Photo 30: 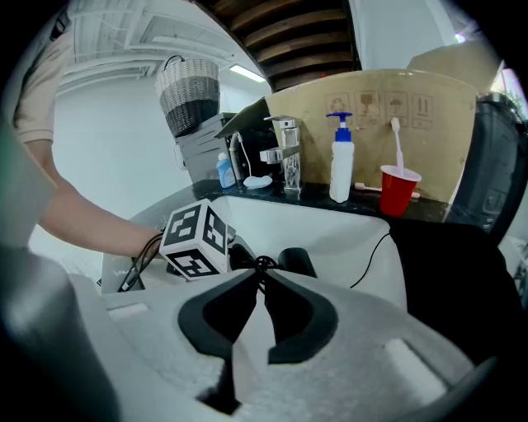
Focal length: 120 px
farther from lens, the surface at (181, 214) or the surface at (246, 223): surface at (246, 223)
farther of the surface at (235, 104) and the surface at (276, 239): surface at (235, 104)
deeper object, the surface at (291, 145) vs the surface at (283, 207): surface at (283, 207)
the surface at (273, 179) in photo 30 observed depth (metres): 0.390
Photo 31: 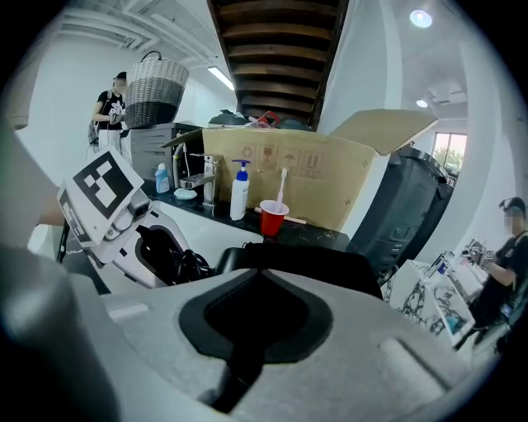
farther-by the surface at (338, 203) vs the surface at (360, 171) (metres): 0.068
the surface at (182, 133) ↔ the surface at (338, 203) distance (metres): 0.822
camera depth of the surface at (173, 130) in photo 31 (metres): 0.512
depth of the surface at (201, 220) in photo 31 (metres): 0.385
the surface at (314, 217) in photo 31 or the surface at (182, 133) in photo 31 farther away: surface at (182, 133) in photo 31
